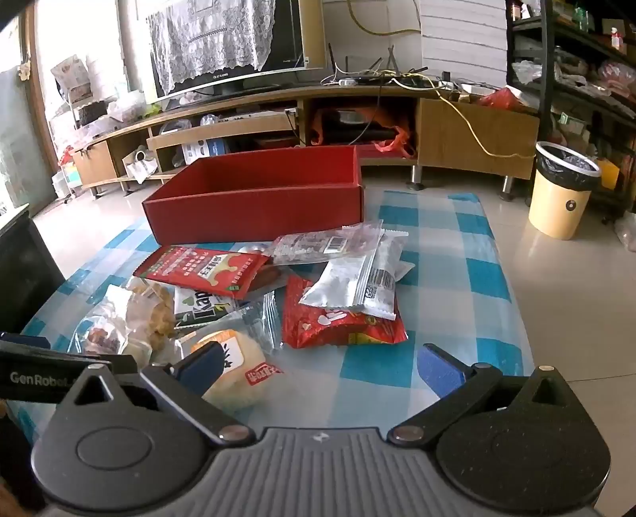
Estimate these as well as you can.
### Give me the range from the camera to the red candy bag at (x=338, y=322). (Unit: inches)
The red candy bag at (x=338, y=322) sits about 8.7 in away.

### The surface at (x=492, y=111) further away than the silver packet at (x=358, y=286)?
yes

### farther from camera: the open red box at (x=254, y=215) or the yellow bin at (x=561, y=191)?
I think the yellow bin.

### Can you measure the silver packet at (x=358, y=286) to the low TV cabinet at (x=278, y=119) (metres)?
I get 0.864 m.

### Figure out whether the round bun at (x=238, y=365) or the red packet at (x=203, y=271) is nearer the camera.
The round bun, it seems.

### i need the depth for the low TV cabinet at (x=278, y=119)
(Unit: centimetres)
It's about 88.1 cm away.

